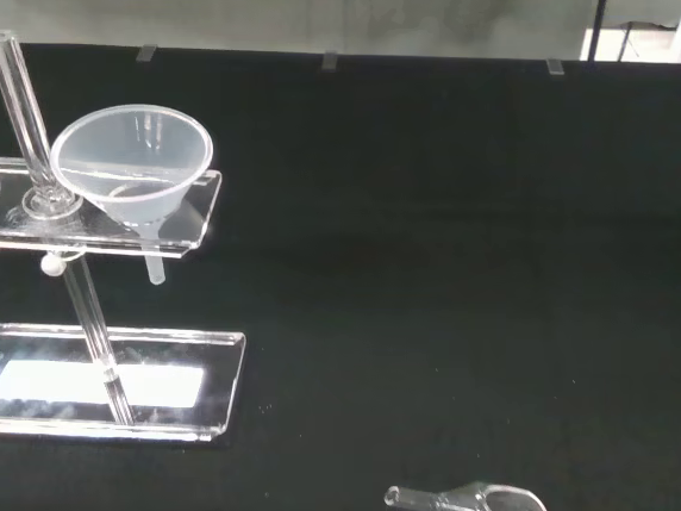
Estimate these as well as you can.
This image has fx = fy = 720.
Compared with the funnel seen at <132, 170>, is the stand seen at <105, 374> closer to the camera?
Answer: no
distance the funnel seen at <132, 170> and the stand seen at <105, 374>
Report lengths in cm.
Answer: 17.9 cm
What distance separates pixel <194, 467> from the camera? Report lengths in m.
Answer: 0.518 m
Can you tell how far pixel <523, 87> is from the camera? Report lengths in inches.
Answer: 36.1 in
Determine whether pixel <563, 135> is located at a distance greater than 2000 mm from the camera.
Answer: no
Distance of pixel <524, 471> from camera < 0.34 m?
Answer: no
